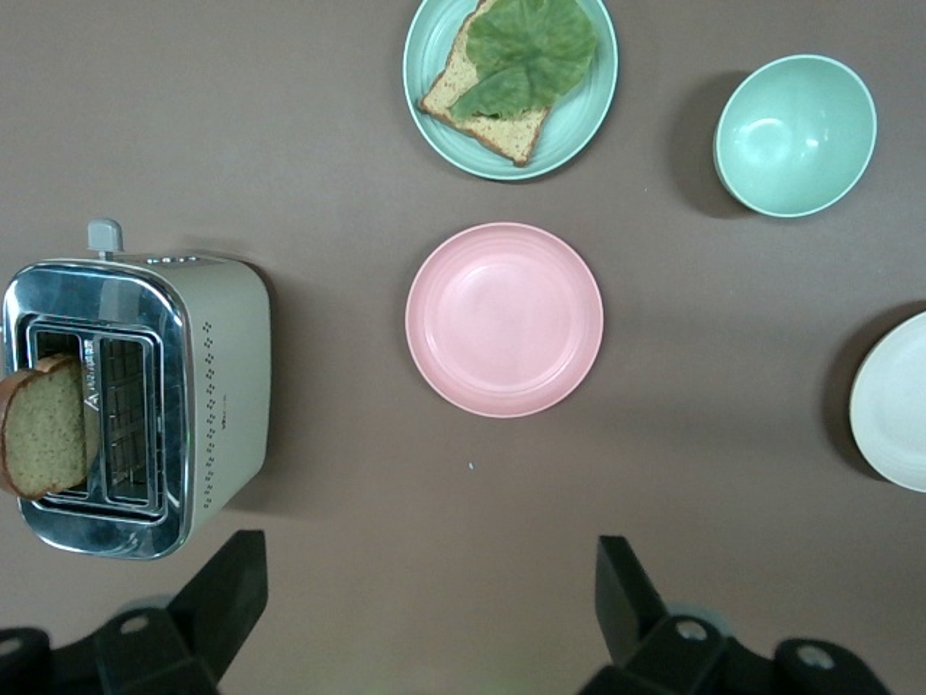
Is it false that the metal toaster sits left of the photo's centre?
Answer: no
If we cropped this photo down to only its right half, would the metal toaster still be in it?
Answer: no
